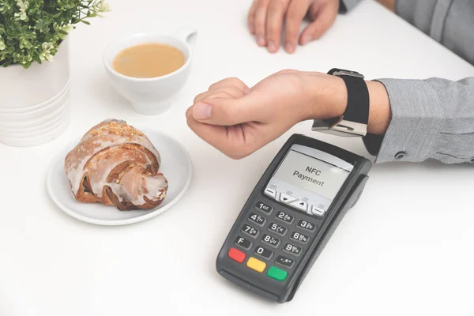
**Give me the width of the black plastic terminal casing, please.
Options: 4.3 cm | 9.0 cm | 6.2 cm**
9.0 cm

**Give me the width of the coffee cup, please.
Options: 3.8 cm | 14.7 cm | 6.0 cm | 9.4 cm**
9.4 cm

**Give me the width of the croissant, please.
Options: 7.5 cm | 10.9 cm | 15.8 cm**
10.9 cm

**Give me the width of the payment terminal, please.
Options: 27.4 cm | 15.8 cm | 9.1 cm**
9.1 cm

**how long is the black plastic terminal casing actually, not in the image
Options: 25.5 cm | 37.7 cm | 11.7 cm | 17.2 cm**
17.2 cm

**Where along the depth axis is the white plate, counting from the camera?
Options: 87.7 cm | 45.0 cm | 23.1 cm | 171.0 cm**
87.7 cm

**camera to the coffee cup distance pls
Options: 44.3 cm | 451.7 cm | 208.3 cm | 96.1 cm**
96.1 cm

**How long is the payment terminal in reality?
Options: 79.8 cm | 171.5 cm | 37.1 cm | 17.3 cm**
17.3 cm

